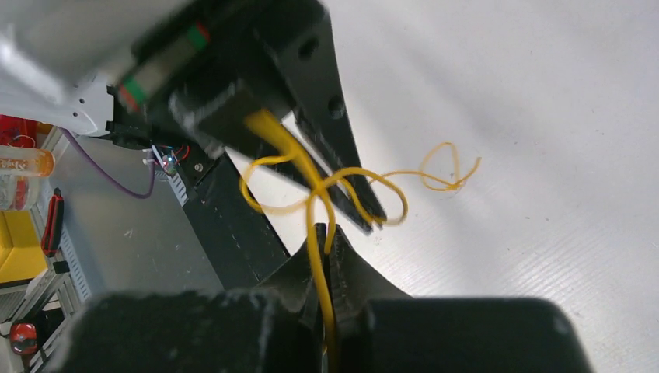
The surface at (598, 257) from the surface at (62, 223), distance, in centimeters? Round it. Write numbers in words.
ninety-seven centimetres
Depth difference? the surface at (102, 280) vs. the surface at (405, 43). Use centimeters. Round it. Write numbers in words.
twenty-eight centimetres
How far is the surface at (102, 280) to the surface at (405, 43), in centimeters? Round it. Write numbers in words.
seventy-two centimetres
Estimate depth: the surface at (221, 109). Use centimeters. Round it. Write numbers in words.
ten centimetres
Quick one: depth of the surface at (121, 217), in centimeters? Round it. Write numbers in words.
sixty-five centimetres
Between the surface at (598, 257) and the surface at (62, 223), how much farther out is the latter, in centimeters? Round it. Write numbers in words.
forty-five centimetres
